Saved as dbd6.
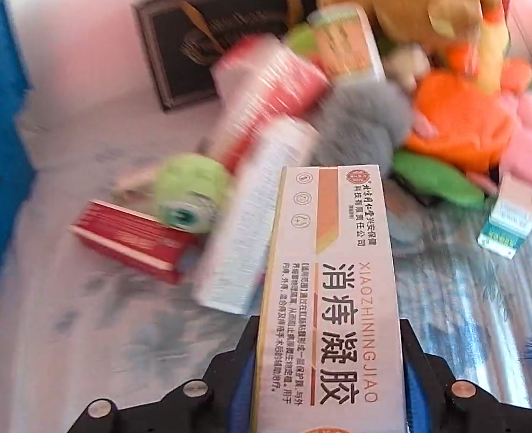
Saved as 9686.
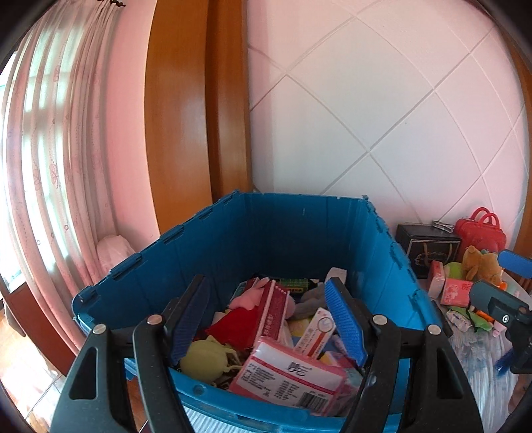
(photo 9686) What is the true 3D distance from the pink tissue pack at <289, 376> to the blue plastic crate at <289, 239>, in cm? 49
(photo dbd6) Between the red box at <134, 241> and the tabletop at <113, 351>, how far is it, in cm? 10
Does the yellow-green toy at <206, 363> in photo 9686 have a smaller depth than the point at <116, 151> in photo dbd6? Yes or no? yes
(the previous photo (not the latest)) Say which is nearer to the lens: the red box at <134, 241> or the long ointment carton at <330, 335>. long ointment carton
